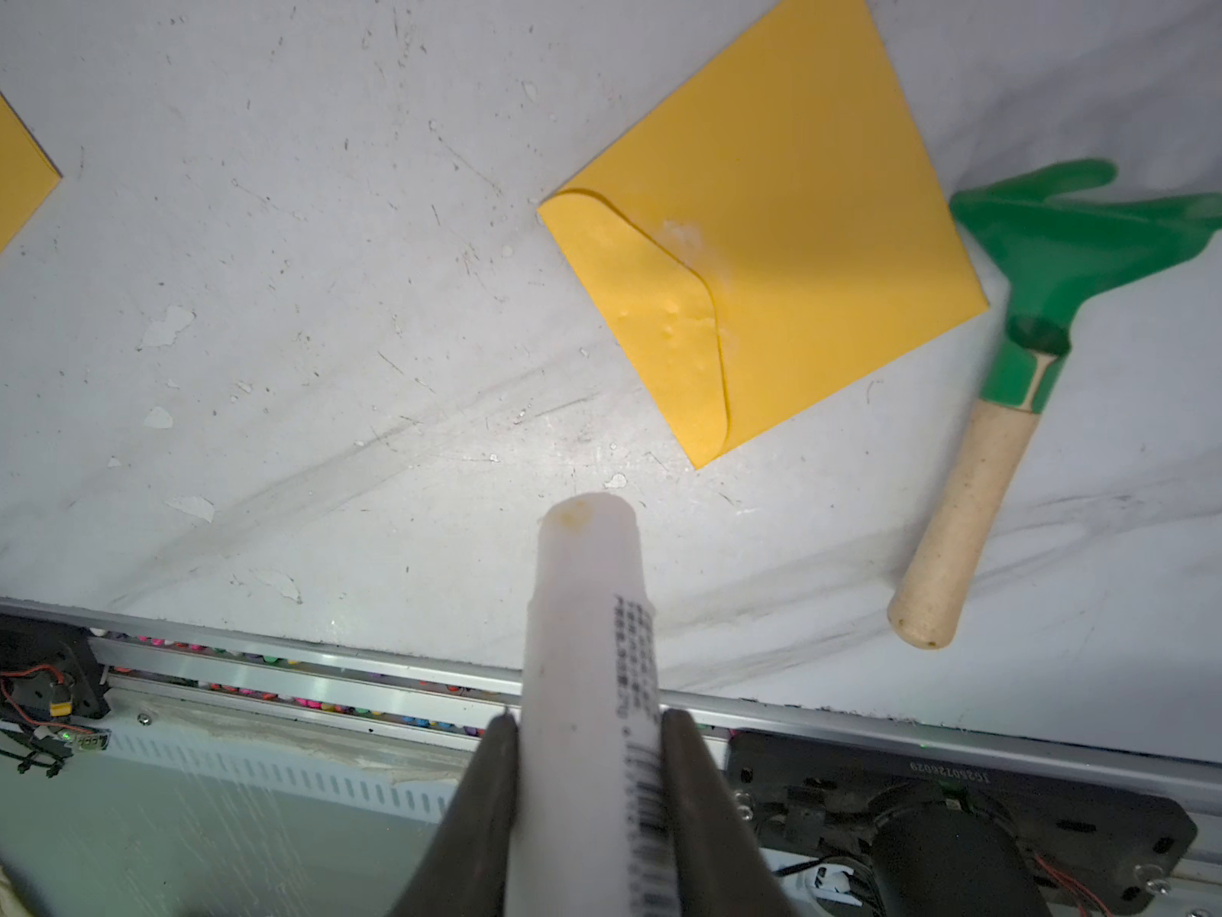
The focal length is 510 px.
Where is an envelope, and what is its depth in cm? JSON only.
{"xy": [754, 234], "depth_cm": 17.3}
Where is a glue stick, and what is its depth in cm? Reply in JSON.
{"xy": [591, 864], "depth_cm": 6.5}
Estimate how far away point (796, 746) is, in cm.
26.2
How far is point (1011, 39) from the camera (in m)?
0.144
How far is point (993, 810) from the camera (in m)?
0.238
